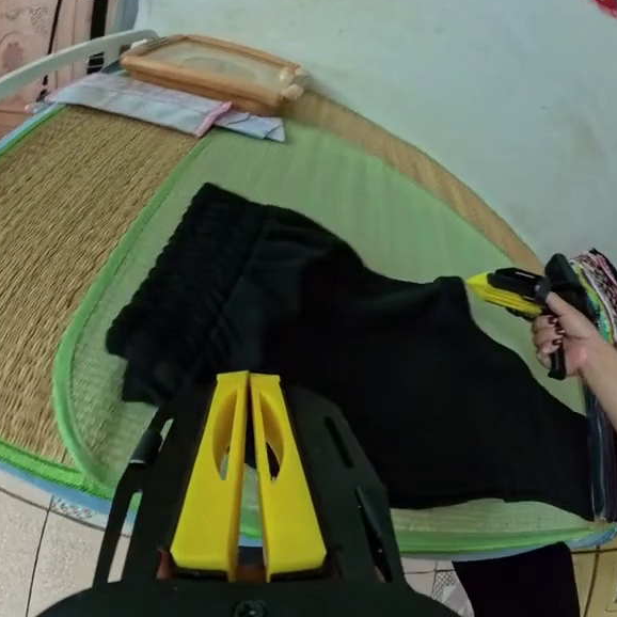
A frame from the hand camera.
[request] Is pixel (3,360) less than 0.08 m from the camera? (yes/no)
[reply] No.
[request] Is pixel (148,410) less than 0.5 m from the camera? (yes/no)
[reply] Yes.
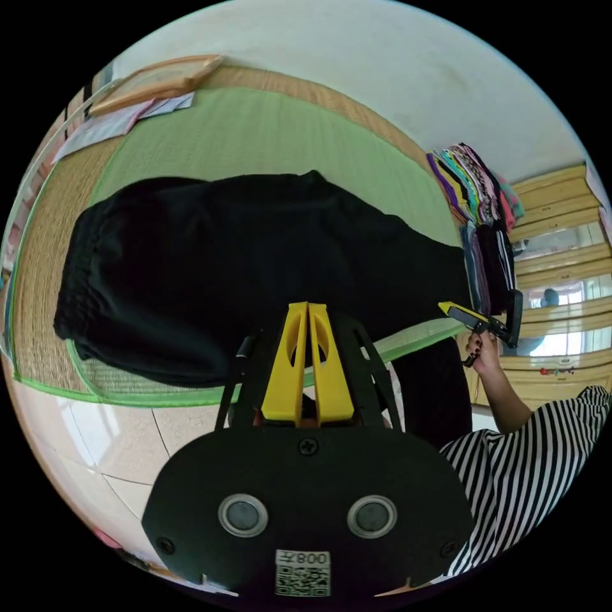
[request] Is pixel (303,189) less than 0.52 m from the camera? (yes/no)
[reply] Yes.
[request] Is pixel (453,413) less than 0.2 m from the camera? (yes/no)
[reply] No.
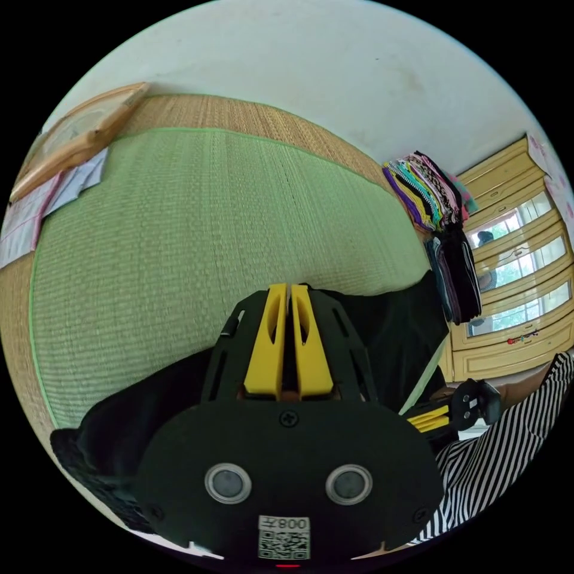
[request] Is pixel (392,256) less than 0.3 m from the camera? (yes/no)
[reply] No.
[request] Is pixel (321,207) less than 0.6 m from the camera? (yes/no)
[reply] Yes.
